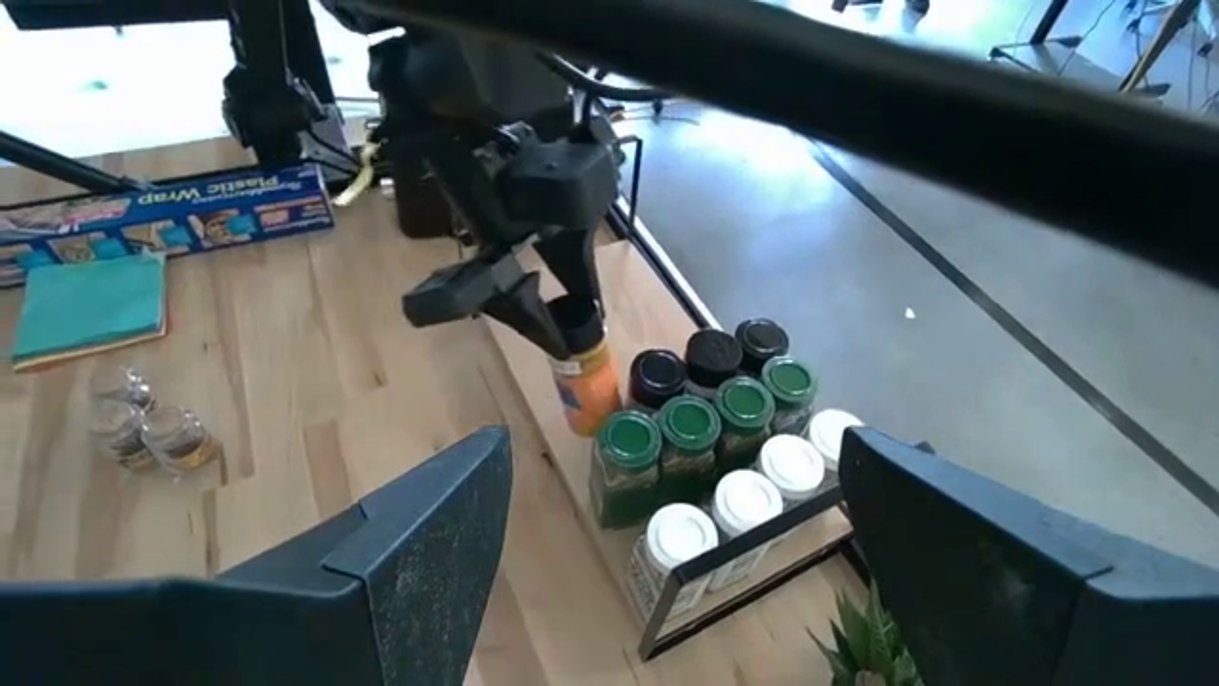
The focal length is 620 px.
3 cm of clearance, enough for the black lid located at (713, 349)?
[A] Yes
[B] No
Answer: B
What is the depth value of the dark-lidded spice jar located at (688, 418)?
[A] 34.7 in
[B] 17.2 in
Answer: B
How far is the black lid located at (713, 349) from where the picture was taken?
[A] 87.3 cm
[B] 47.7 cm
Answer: B
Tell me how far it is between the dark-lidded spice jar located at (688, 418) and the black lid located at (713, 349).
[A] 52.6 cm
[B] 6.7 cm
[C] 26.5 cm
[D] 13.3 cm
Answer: B
